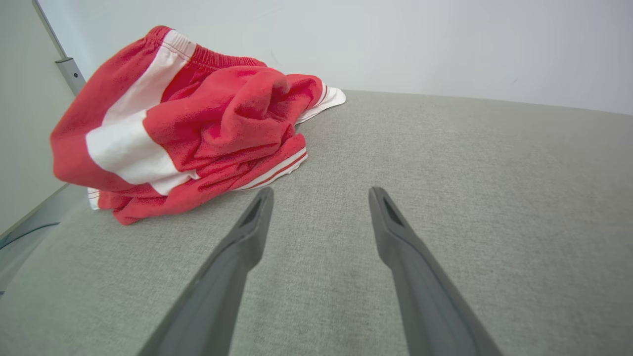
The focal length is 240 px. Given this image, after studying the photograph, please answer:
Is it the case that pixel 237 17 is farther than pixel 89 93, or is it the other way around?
pixel 237 17

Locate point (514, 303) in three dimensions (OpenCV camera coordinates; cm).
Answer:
(12.5, 7.2, 14.7)

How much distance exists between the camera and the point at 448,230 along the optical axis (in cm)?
18.4

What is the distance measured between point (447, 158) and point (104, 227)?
33.0 cm

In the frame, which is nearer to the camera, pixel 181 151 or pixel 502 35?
pixel 181 151

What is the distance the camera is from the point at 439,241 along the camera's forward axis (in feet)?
0.585

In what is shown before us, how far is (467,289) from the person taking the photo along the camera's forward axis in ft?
0.507

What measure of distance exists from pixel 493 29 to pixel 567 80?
21.0 cm

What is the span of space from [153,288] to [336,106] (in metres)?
0.303

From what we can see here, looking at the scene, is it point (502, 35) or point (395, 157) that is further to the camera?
point (502, 35)

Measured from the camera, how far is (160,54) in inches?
7.55

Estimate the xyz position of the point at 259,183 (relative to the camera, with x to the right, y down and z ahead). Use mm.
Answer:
(-52, -6, 220)

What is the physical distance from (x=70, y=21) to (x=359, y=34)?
826 mm

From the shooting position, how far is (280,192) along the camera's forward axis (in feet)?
0.722

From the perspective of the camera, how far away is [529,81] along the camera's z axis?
1.700 ft

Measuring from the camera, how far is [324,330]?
14.4 centimetres

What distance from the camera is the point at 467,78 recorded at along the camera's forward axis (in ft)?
1.777

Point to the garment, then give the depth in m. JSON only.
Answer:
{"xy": [197, 123], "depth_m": 0.177}
